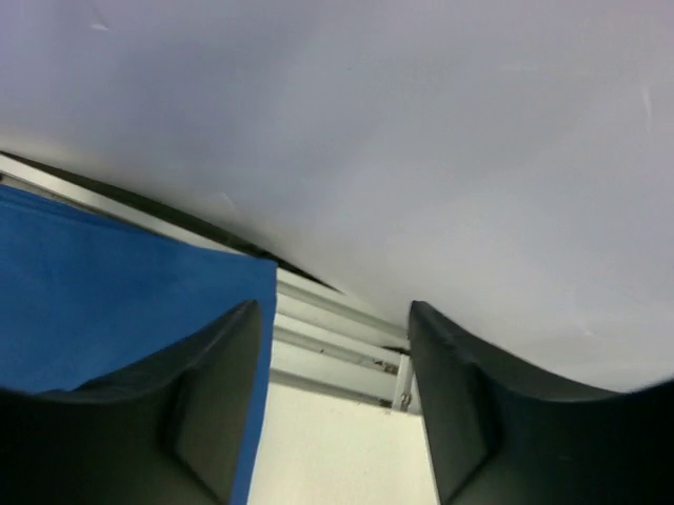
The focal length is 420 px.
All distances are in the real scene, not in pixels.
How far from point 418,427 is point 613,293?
20.1 centimetres

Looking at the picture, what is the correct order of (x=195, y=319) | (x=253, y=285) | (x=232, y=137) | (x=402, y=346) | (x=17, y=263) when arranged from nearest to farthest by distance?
(x=232, y=137), (x=17, y=263), (x=195, y=319), (x=253, y=285), (x=402, y=346)

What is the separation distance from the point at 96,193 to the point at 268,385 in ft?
0.55

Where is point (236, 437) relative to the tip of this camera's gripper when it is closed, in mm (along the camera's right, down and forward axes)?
(-25, 34, -34)

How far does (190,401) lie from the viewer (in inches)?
3.18

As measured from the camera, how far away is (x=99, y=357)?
23.0 centimetres

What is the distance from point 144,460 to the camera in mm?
63

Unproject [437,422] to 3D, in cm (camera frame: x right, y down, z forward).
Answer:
(2.6, 4.3, 10.4)

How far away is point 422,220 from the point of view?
0.724 feet

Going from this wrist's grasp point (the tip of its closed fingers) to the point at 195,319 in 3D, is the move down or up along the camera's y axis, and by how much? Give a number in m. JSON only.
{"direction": "down", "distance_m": 0.025}

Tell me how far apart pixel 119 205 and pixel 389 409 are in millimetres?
257

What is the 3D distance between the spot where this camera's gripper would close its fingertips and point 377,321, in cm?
22.5

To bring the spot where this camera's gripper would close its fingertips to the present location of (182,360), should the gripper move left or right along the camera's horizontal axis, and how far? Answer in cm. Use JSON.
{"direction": "left", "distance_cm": 3.0}

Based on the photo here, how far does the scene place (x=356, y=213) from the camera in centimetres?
23.0

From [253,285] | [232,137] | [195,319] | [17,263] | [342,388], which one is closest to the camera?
[232,137]

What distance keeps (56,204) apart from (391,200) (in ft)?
0.64

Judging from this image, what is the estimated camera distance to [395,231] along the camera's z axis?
0.24 meters

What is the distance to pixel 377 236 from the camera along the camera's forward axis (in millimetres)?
245

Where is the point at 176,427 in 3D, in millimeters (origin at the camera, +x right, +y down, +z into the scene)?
(-29, 32, 74)

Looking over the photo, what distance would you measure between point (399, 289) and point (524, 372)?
230 mm

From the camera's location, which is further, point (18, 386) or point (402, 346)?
point (402, 346)

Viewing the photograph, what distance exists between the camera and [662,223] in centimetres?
17.7

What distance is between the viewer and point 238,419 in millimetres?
117

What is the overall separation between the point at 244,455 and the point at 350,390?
99 millimetres

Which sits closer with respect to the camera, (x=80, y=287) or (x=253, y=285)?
(x=80, y=287)

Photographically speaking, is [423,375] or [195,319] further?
[195,319]

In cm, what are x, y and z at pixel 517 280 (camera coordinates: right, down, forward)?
(11.0, 1.8, 25.0)
